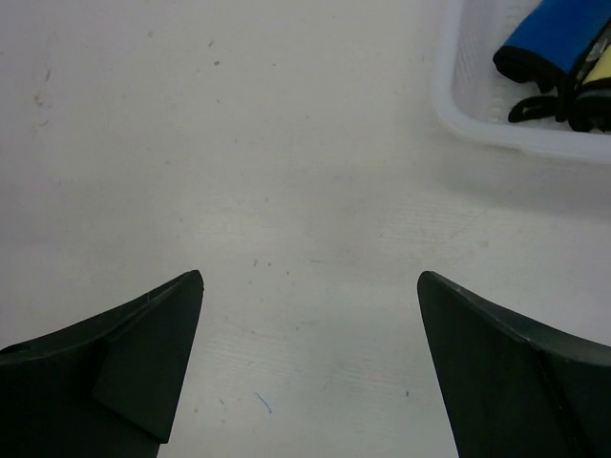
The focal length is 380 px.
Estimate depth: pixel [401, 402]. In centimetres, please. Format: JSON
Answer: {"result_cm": 33}
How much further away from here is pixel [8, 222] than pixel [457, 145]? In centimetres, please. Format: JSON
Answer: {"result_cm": 14}
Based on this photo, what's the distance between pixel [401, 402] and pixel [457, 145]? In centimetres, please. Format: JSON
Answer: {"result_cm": 23}
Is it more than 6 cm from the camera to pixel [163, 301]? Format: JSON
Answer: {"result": true}
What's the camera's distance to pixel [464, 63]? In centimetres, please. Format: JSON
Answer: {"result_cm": 35}
